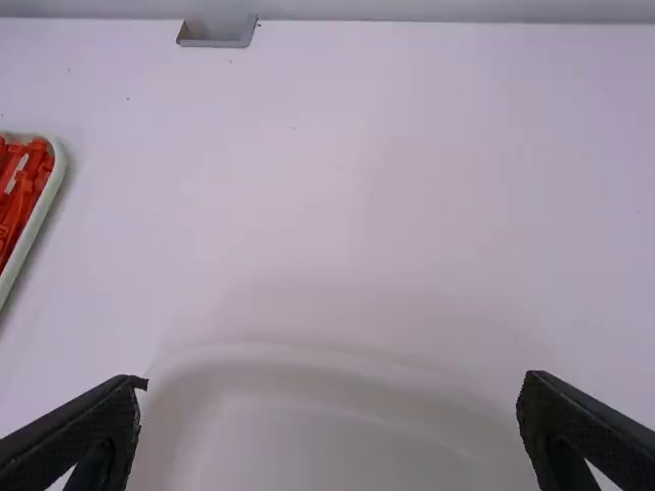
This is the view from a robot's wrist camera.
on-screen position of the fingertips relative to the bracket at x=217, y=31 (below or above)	Below
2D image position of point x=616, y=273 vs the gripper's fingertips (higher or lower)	Higher
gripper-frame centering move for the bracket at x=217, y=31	Left: 9.8cm, up: 9.3cm
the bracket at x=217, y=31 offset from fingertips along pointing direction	31.9cm
